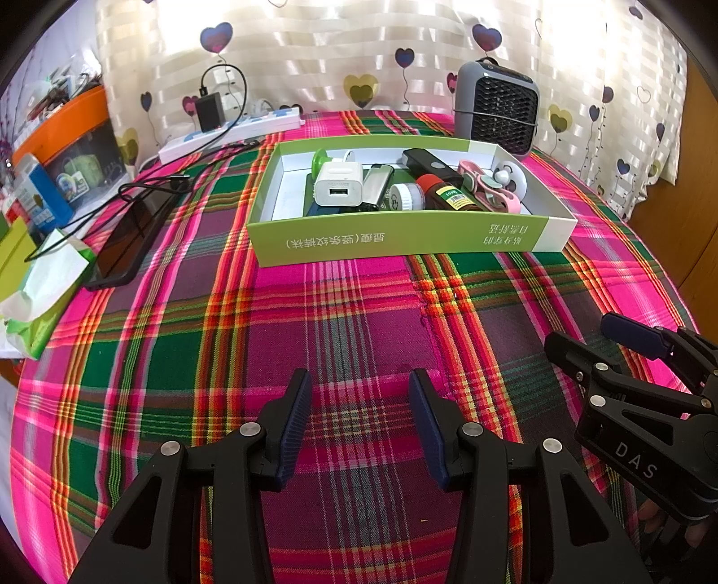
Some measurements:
The camera sees the white charger at x=338, y=185 at a depth of 6.8 inches.
The estimated depth of the small white fan at x=510, y=178 from the camera is 7.7 inches.
In this image, the depth of the black phone at x=130, y=238 is roughly 7.6 inches.
The grey heater at x=496, y=108 and the red-capped bottle at x=444, y=191 are 8.0 inches apart.
